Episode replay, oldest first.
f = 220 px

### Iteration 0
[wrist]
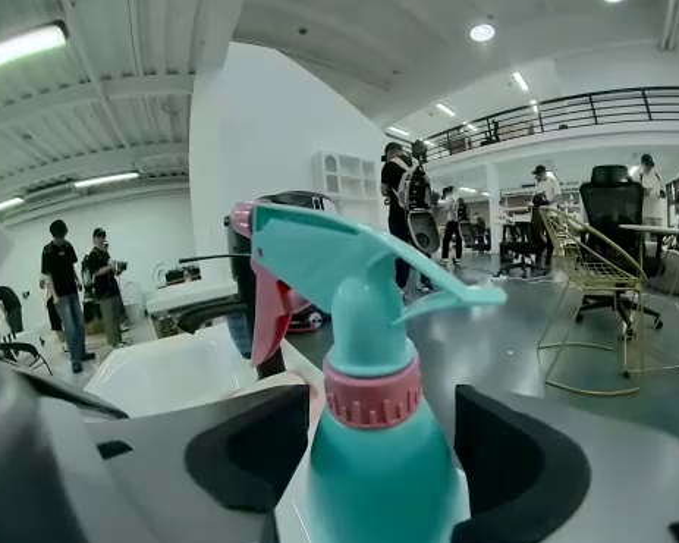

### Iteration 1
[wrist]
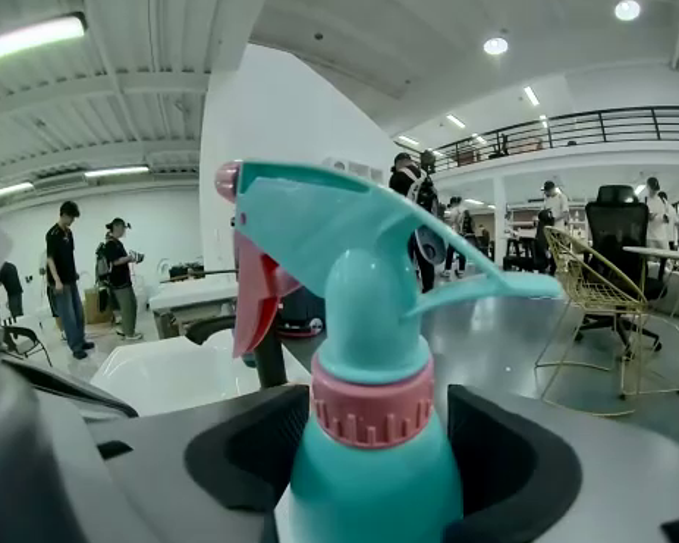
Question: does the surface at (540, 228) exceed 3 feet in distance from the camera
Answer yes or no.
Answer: yes

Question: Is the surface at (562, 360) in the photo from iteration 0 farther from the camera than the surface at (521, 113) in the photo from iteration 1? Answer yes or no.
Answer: no

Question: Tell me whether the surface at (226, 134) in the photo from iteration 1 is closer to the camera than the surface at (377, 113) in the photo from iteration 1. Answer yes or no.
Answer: yes

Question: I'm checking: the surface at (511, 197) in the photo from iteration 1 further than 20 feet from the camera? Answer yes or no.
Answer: no

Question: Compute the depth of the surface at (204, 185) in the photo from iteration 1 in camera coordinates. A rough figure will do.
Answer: 6 feet

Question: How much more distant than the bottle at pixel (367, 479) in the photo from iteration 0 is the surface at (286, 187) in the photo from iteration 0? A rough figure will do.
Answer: 8 feet

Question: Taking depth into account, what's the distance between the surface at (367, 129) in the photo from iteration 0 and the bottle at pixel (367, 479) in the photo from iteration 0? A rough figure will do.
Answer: 13 feet

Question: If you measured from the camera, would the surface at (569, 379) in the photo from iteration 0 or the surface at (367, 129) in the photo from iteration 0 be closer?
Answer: the surface at (569, 379) in the photo from iteration 0

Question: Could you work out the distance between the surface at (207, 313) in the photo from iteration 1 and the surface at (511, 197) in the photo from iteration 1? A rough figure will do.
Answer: 18 feet

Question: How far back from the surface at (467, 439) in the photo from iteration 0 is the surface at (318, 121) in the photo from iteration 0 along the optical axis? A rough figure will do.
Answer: 9 feet

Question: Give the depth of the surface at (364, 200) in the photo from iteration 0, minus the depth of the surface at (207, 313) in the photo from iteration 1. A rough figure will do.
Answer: 6 feet

